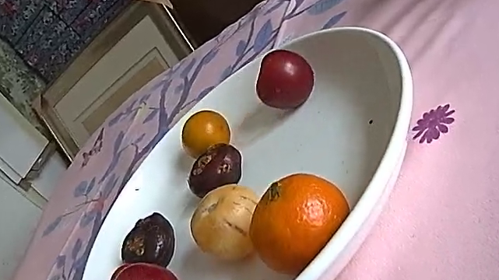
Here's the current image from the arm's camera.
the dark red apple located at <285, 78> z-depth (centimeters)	32.5
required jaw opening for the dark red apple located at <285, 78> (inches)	1.6
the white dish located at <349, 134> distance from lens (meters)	0.276
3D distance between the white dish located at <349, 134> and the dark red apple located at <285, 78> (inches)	3.0
